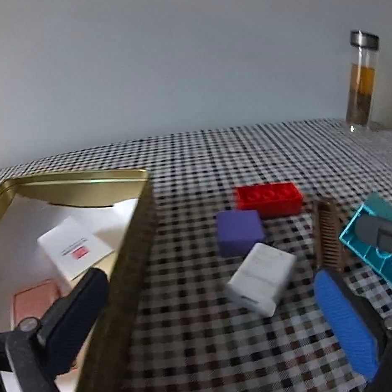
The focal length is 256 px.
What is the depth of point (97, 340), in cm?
10.3
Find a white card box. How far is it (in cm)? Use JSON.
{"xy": [74, 251], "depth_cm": 17.2}
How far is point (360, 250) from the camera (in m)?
0.151
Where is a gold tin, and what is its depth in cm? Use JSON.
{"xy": [84, 179], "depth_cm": 24.2}
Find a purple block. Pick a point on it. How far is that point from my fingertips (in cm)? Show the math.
Where the fingertips would meet: pixel (210, 263), depth ≈ 13.1 cm
Purple block: pixel (239, 232), depth ≈ 20.8 cm
Forward = object depth - fingertip depth = 20.8 - 13.1 = 7.7 cm
Right of the fingertips ≈ 2.4 cm
Down from the fingertips ≈ -0.6 cm
Total distance = √(forward² + right² + down²) = √(7.7² + 2.4² + (-0.6)²) = 8.1 cm
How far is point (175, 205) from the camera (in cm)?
27.5
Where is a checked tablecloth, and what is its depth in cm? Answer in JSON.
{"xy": [218, 372], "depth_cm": 12.9}
